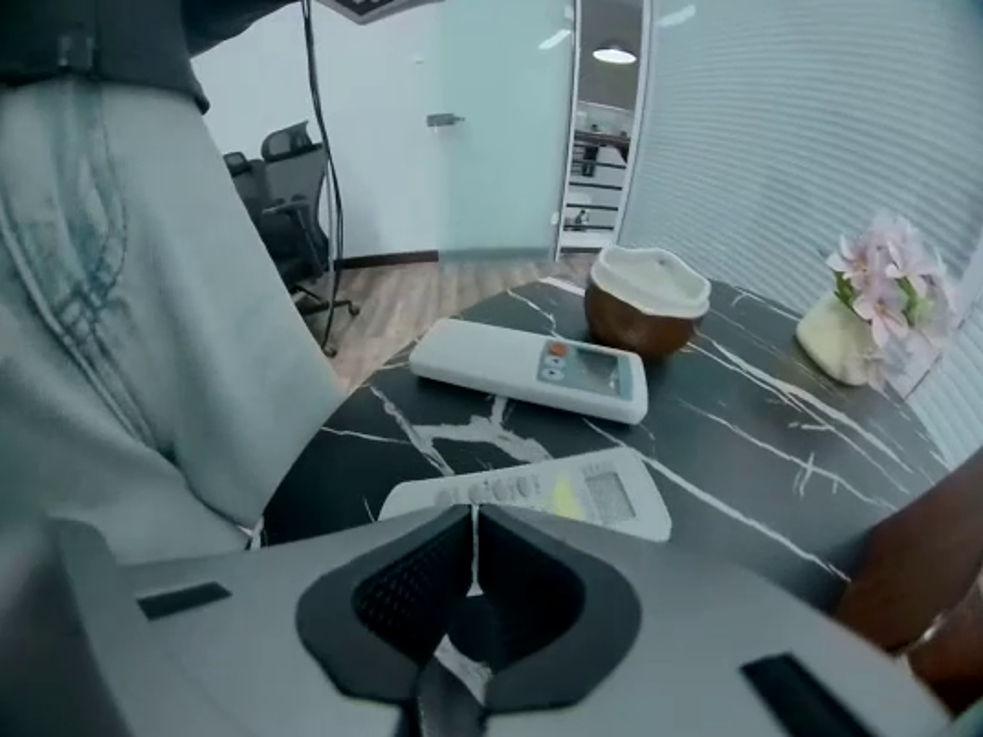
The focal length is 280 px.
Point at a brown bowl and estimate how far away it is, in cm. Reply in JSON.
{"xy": [617, 323], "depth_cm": 19.0}
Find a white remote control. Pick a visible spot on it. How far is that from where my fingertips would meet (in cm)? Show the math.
Where the fingertips would meet: pixel (457, 501), depth ≈ 10.7 cm
White remote control: pixel (538, 369), depth ≈ 18.0 cm
Ahead = object depth - fingertip depth = 18.0 - 10.7 = 7.3 cm
Right of the fingertips ≈ 4.9 cm
Down from the fingertips ≈ -5.4 cm
Distance = sqrt(ahead^2 + right^2 + down^2) = sqrt(7.3^2 + 4.9^2 + (-5.4)^2) = 10.3 cm
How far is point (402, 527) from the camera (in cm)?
8.5
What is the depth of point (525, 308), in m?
0.270
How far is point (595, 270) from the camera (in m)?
0.198
